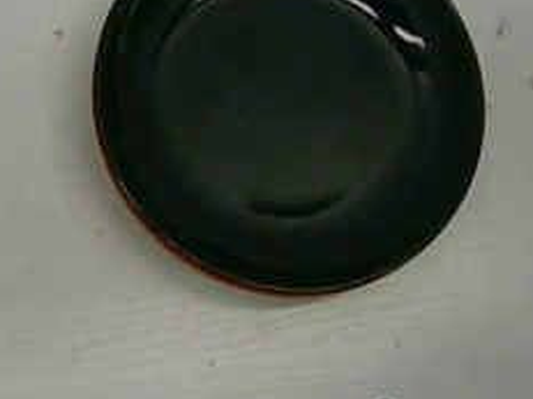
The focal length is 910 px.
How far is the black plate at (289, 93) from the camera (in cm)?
34.7
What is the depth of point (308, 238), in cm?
33.8
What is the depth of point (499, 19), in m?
0.37
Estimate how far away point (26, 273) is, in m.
0.35
